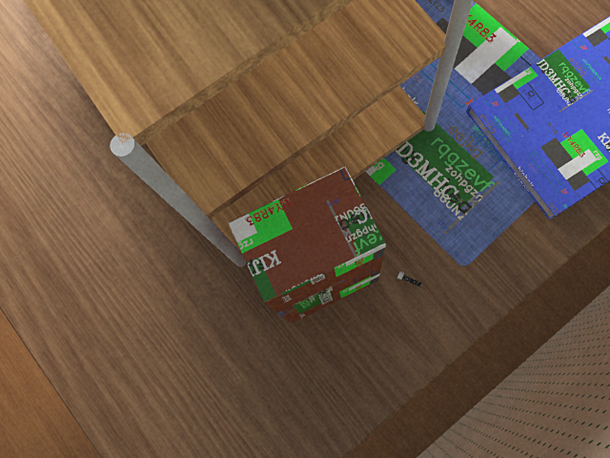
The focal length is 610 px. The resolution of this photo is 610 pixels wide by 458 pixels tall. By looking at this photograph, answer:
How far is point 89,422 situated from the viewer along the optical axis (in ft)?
1.948

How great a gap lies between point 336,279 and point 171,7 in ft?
0.783

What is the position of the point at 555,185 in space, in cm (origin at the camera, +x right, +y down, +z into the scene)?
(24.6, -4.3, 58.9)

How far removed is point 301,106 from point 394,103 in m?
0.189

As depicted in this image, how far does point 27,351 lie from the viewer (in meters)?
1.446

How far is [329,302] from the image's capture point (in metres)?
0.585

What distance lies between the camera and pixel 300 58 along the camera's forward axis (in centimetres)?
48.2

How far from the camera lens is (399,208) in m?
0.617

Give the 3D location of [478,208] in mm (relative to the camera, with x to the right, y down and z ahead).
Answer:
(176, -21, 609)

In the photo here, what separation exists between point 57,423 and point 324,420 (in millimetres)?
1046

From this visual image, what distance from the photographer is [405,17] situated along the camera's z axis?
1.585 feet

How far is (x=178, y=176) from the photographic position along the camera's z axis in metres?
0.467

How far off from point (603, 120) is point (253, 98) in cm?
36.2

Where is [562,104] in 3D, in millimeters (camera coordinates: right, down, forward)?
(262, -126, 608)

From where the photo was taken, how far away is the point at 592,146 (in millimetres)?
595

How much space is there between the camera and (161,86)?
0.315 meters

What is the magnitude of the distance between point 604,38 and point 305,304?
41.8 cm

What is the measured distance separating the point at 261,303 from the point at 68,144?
0.279 metres
